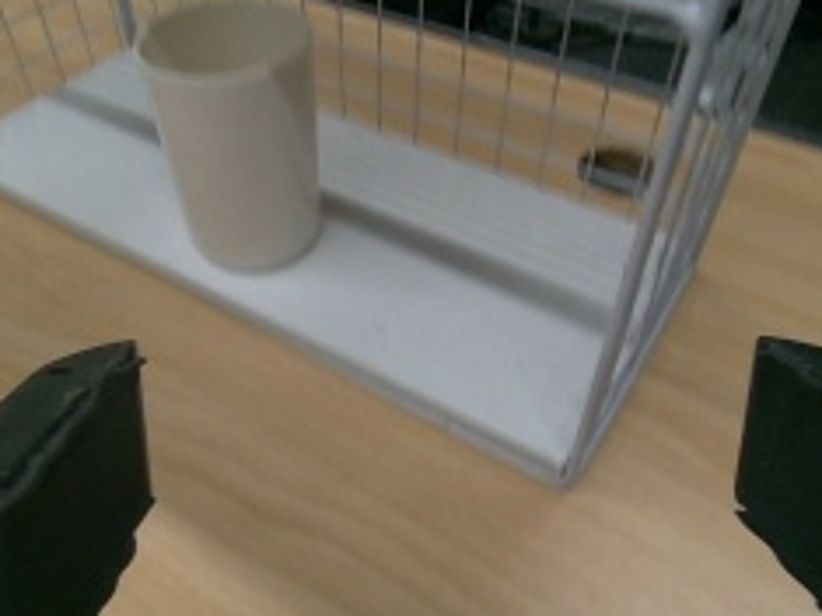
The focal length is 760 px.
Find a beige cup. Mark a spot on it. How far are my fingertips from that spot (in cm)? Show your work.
Where the fingertips would meet: at (436, 366), depth ≈ 11.2 cm
Beige cup: at (232, 127), depth ≈ 30.0 cm
Ahead = object depth - fingertip depth = 30.0 - 11.2 = 18.8 cm
Right of the fingertips ≈ -6.5 cm
Down from the fingertips ≈ -8.3 cm
Distance = √(ahead² + right² + down²) = √(18.8² + (-6.5)² + (-8.3)²) = 21.6 cm
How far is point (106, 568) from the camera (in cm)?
8.4
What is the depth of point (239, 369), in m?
0.344
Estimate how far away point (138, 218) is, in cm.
39.3
